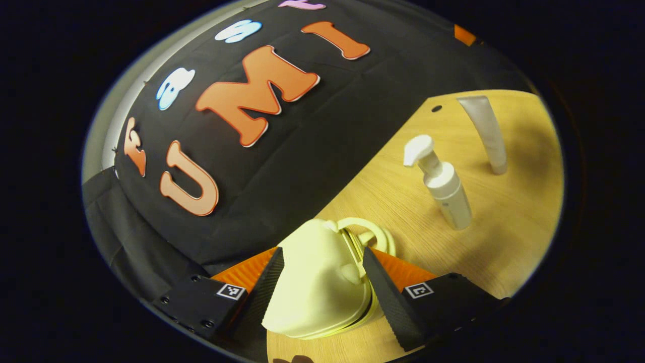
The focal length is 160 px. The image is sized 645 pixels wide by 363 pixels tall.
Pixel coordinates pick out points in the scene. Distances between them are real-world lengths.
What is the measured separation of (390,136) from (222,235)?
36.54 inches

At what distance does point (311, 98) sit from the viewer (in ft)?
1.72

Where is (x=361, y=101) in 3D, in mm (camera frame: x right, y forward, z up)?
(156, 546, 377)

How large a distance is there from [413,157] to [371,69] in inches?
25.55

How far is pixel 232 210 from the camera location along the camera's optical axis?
612 millimetres

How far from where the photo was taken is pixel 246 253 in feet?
2.25

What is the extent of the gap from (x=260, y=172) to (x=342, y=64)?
1.997ft

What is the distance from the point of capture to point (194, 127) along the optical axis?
1.471 feet

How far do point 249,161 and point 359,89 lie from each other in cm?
53.3

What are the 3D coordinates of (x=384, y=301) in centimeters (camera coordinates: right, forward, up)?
(4.1, 7.3, -8.7)

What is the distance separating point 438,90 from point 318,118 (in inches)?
28.05

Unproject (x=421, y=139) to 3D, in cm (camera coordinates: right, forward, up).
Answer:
(11.5, 15.4, 6.0)

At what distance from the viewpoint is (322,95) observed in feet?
1.72

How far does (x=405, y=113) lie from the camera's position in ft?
1.93

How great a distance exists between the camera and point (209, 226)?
2.034 feet

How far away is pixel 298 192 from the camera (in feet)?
2.08

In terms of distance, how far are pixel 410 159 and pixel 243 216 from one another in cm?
67.0

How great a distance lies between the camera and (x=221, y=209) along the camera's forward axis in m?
0.60
